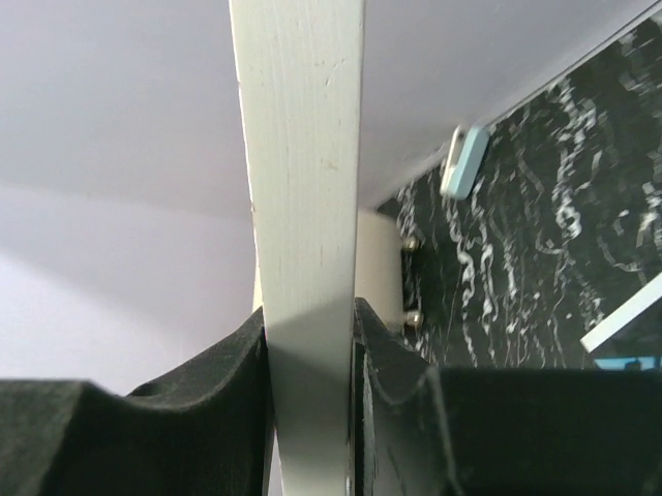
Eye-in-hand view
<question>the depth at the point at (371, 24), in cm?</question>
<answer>51.1 cm.</answer>
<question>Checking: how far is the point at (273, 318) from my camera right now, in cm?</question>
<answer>10.0 cm.</answer>
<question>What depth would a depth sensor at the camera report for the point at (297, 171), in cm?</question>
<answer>8.3 cm.</answer>
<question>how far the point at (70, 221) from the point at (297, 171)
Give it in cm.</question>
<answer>88.1 cm.</answer>
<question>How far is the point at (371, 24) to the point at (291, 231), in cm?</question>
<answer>49.5 cm.</answer>
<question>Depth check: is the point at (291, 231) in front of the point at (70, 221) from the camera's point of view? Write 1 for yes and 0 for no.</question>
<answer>1</answer>
